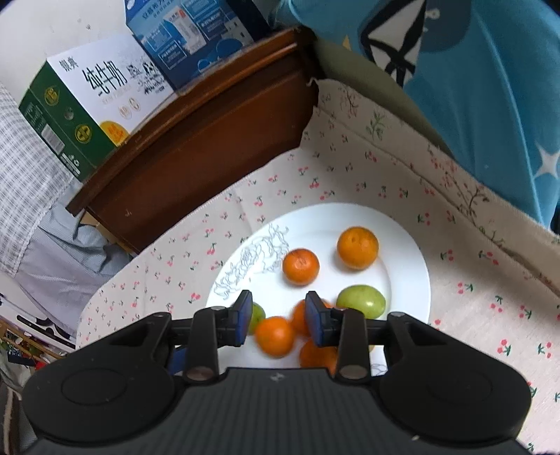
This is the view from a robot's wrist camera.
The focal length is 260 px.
(1) Need depth of point (132, 229) from the camera. Use metres. Return JSON.
Solution: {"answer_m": 0.431}
(2) Need depth of point (446, 207) from the camera. Use metres. Return JSON.
Solution: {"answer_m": 0.173}
(3) Need depth of point (196, 196) from the camera. Use metres. Return JSON.
Solution: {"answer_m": 0.411}
(4) Need depth of point (331, 251) from the camera. Use metres. Return JSON.
Solution: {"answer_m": 0.232}
(5) Need depth of point (369, 69) from the camera. Use metres. Return JSON.
Solution: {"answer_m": 0.179}
(6) Need depth of point (385, 75) from the camera. Use metres. Return JSON.
Solution: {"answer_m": 0.159}
(7) Looking at this photo, what's the depth of point (490, 252)? Use metres. Return JSON.
Solution: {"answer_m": 0.137}
(8) What is the direct line distance between point (385, 75) and point (446, 207)? Use metres. Return JSON.
Solution: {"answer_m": 0.113}
